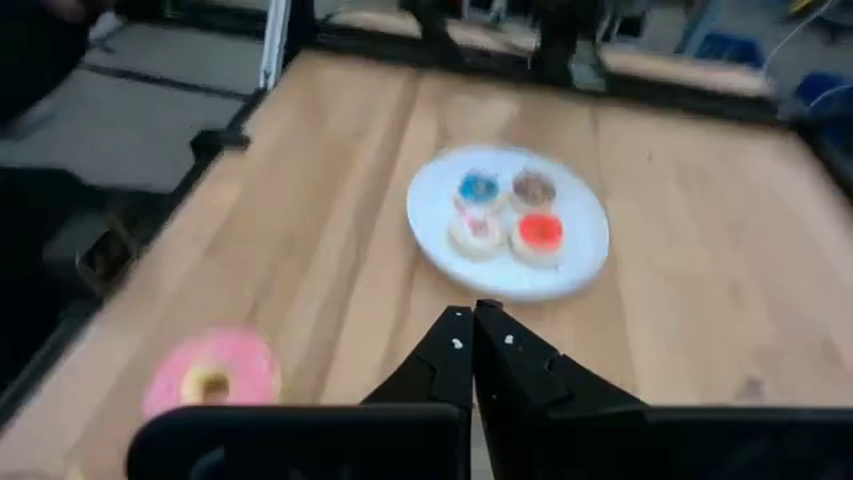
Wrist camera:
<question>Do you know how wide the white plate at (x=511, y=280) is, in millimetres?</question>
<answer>I'd put it at 197 mm.</answer>
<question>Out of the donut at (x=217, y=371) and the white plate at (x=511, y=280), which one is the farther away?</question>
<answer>It would be the white plate.</answer>
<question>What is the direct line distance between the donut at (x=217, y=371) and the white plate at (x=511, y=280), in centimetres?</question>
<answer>Close to 23.5 cm.</answer>
